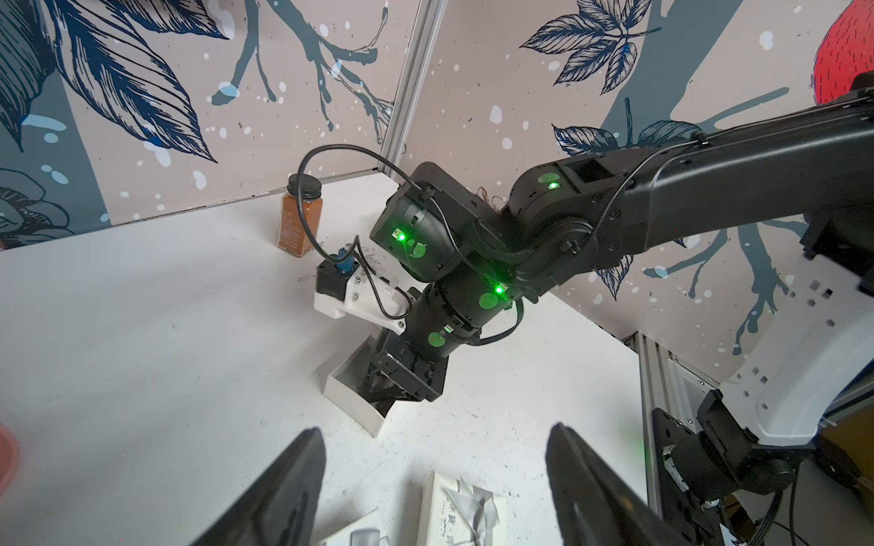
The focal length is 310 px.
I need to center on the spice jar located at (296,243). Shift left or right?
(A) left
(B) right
(A) left
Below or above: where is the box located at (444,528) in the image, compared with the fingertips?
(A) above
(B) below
(B) below
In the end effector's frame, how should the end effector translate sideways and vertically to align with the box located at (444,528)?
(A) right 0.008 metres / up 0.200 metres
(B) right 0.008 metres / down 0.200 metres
(B) right 0.008 metres / down 0.200 metres
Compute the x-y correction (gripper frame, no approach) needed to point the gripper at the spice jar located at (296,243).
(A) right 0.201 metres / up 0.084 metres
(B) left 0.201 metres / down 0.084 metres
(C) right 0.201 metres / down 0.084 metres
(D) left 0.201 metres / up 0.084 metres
(B) left 0.201 metres / down 0.084 metres
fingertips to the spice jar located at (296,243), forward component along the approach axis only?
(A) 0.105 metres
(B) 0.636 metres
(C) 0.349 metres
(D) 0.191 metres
(C) 0.349 metres
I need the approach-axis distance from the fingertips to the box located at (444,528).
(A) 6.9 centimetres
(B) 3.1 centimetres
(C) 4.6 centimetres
(A) 6.9 centimetres
